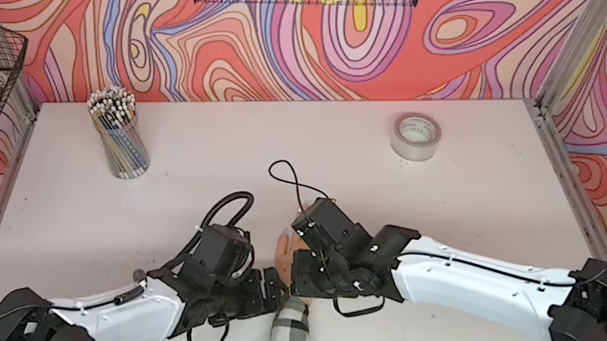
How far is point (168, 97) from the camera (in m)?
1.255
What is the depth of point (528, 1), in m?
1.082
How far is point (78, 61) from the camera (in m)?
1.180
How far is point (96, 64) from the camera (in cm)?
118.4
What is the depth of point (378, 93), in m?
1.248
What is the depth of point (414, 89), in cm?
124.8
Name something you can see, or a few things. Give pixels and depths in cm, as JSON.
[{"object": "clear tape roll", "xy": [415, 136], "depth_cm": 116.2}]
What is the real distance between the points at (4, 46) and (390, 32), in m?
0.739
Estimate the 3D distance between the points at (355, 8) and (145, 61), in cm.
46.2
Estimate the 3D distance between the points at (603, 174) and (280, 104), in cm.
68.2
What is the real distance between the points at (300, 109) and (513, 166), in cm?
47.2
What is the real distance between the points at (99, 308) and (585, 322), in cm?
43.9
